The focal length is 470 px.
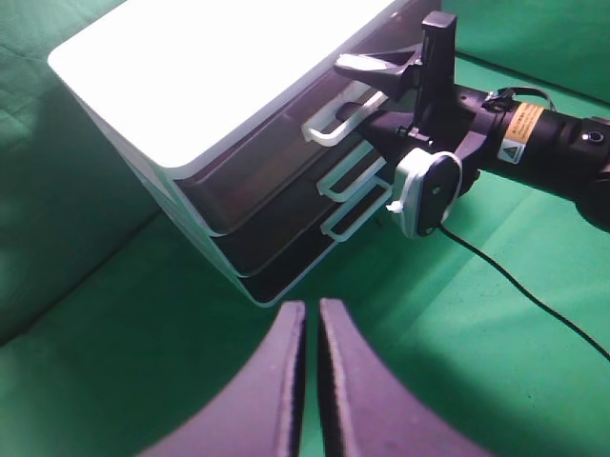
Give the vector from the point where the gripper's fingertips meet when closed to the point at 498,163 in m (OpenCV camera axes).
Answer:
(0.149, -0.070, 0.247)

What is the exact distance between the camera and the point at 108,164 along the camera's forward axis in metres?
0.605

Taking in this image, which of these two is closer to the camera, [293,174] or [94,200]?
[293,174]

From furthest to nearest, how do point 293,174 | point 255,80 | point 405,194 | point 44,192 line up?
point 44,192 > point 293,174 > point 255,80 > point 405,194

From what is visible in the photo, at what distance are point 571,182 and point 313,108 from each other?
218 millimetres

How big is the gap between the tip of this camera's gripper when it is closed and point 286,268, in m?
0.466

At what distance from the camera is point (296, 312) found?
109mm

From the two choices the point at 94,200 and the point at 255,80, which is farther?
the point at 94,200

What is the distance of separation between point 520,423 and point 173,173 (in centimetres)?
42.8

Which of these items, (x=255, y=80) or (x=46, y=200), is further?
(x=46, y=200)

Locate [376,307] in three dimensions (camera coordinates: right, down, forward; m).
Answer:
(0.089, 0.118, 0.585)

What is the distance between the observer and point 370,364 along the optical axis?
0.285 ft

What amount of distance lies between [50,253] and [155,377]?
0.695 feet

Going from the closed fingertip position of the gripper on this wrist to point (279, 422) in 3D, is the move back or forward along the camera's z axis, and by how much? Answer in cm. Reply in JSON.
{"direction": "back", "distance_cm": 5.2}

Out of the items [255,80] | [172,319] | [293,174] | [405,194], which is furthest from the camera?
[172,319]

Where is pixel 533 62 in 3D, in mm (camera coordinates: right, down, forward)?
(343, -226, 711)

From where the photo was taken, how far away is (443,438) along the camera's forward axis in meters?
0.065

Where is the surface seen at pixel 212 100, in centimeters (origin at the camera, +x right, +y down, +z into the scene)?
(-7.9, -9.6, 40.0)

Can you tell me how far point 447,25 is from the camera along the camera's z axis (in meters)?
0.347

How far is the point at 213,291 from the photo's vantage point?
0.636 m

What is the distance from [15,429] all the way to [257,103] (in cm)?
51.1

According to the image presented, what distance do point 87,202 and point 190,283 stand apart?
0.559 ft

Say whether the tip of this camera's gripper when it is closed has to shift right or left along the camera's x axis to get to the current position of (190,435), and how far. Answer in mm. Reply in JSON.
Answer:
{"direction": "left", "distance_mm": 18}

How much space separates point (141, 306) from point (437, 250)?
0.405 metres

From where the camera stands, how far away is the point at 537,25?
66.2 centimetres

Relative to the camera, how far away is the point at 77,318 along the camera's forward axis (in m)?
0.647

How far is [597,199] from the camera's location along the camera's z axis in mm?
331
